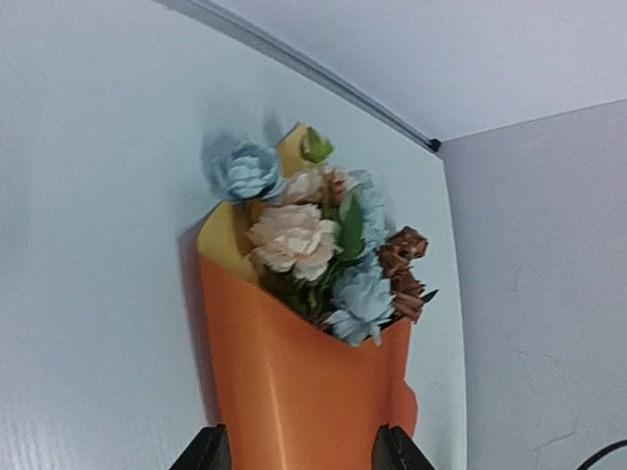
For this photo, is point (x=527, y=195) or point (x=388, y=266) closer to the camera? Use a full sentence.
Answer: Of point (x=527, y=195) and point (x=388, y=266), the shallower in depth is point (x=388, y=266).
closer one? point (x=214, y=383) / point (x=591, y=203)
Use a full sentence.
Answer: For point (x=214, y=383) versus point (x=591, y=203), closer to the camera is point (x=214, y=383).
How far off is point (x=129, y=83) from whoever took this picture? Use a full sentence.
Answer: Point (x=129, y=83) appears at a camera distance of 254 millimeters.
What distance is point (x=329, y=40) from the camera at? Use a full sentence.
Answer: The distance between the lens and point (x=329, y=40) is 446 millimeters.
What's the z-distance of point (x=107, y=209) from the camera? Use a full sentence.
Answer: Point (x=107, y=209) has a depth from the camera of 231 millimeters.
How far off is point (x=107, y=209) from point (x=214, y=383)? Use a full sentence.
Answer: A straight line from point (x=214, y=383) to point (x=107, y=209) would be 143 millimeters long.
